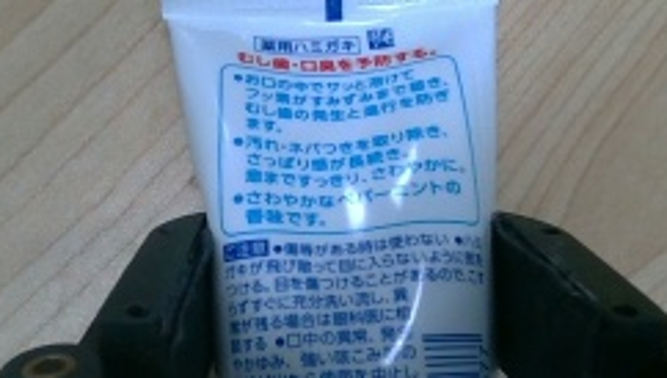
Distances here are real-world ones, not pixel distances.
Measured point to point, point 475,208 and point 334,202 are 20 mm apart.
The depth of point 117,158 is 111 mm.
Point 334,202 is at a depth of 82 mm.
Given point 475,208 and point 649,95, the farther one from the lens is point 649,95.
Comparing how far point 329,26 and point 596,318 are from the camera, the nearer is point 596,318.
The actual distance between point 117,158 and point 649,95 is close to 104 mm.
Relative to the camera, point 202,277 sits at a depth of 78 mm.
